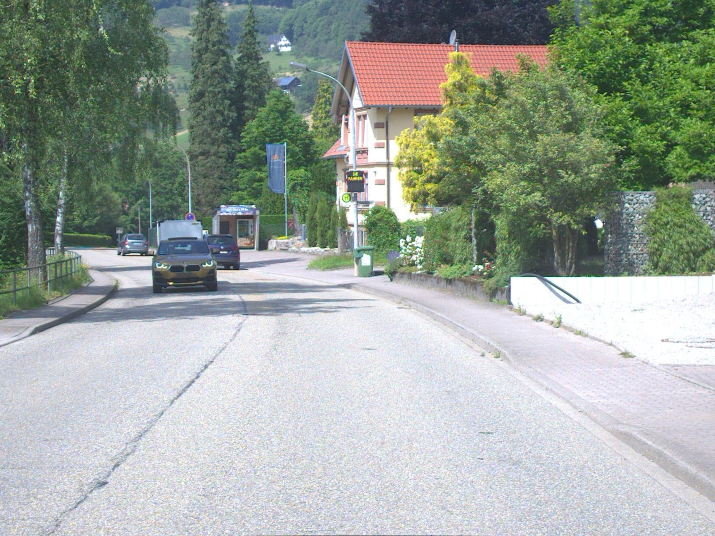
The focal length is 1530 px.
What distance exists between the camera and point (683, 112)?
3805 centimetres

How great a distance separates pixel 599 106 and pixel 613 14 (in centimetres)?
868

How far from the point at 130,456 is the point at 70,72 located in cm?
2814

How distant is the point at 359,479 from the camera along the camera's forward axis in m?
9.82

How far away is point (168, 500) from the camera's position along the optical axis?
8.97 m

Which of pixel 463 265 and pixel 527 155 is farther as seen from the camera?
pixel 463 265

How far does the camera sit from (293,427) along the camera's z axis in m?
12.5

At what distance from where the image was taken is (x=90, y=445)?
1132 cm

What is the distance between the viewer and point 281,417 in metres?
13.2

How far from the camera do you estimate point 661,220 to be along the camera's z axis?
98.8 feet

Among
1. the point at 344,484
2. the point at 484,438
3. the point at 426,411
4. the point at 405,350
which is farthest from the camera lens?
the point at 405,350

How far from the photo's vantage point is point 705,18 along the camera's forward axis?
40675 millimetres

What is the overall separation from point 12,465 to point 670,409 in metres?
5.99

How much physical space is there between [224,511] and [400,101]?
236 ft

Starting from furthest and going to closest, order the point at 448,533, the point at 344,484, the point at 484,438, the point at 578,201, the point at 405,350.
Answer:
1. the point at 578,201
2. the point at 405,350
3. the point at 484,438
4. the point at 344,484
5. the point at 448,533

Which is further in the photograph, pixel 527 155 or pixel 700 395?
pixel 527 155

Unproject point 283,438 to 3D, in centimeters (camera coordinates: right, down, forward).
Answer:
(-57, 130, 1177)

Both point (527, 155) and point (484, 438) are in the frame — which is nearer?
point (484, 438)

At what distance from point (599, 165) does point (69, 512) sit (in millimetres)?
21905

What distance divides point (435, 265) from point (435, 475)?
3327cm

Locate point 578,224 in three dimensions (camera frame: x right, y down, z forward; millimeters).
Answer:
(4417, -854, 30645)

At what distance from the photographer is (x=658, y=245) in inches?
1194

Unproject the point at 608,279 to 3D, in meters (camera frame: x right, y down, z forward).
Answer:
(4.77, 0.22, 29.06)
